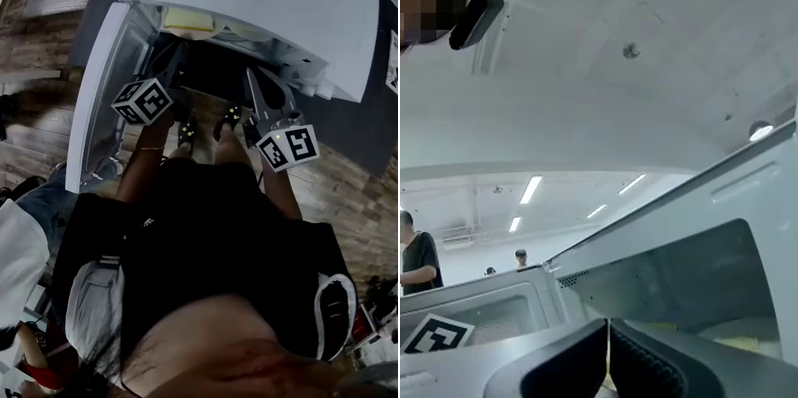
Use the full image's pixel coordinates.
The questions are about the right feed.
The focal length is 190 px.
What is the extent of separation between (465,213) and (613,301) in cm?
577.2

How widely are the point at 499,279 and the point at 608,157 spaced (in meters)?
2.49

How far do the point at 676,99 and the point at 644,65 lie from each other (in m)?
1.07

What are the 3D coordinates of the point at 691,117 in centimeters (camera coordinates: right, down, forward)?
(197.9, -183.5, 395.4)

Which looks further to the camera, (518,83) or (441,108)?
(518,83)

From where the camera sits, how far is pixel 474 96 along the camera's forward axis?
1920 mm

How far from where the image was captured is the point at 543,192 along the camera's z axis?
4.90m

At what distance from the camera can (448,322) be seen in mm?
161

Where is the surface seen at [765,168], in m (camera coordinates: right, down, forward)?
(0.082, -0.017, 0.080)

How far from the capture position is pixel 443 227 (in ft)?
16.31

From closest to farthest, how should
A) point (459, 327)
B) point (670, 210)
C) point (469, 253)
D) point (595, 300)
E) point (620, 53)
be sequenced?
point (670, 210) → point (459, 327) → point (595, 300) → point (620, 53) → point (469, 253)

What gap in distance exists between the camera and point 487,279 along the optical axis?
25.2cm

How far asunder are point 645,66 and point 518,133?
7.249 feet

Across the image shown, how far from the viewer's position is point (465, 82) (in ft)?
6.26

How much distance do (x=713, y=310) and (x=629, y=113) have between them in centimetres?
330.8

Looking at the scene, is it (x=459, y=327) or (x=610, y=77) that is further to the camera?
(x=610, y=77)

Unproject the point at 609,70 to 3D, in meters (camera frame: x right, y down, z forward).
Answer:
(0.136, -1.946, 2.749)

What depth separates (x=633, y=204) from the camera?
6.30m

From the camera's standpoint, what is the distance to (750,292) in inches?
10.43

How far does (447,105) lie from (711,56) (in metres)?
3.86

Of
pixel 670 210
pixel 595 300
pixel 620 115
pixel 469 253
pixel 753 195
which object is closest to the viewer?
pixel 753 195

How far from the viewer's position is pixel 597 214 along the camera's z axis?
671.8cm

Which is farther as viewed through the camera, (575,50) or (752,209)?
(575,50)
